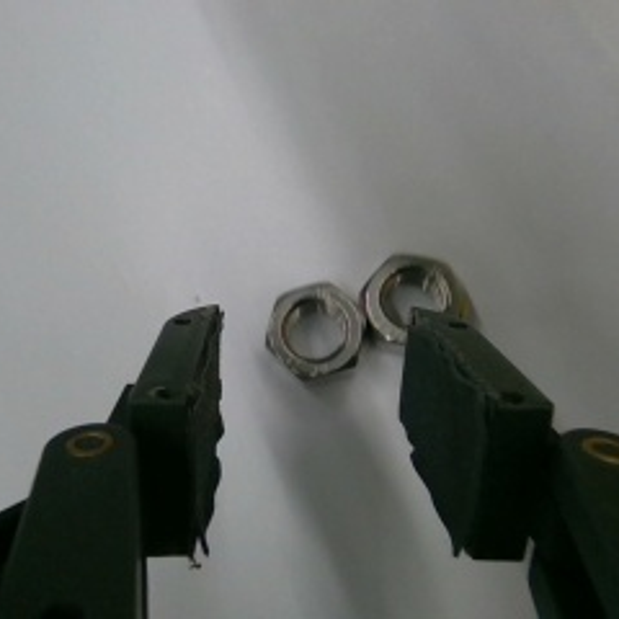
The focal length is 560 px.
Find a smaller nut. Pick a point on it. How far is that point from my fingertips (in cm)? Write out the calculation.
Where the fingertips would meet: pixel (301, 352), depth ~ 11.2 cm
Smaller nut: pixel (321, 297), depth ~ 12.7 cm
Ahead = object depth - fingertip depth = 12.7 - 11.2 = 1.5 cm
Right of the fingertips ~ 0.6 cm
Down from the fingertips ~ -1.1 cm
Straight-line distance = sqrt(ahead**2 + right**2 + down**2) = sqrt(1.5**2 + 0.6**2 + (-1.1)**2) = 2.0 cm
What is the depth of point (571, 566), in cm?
6.5
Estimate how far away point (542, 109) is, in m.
0.141
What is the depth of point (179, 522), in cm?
7.4
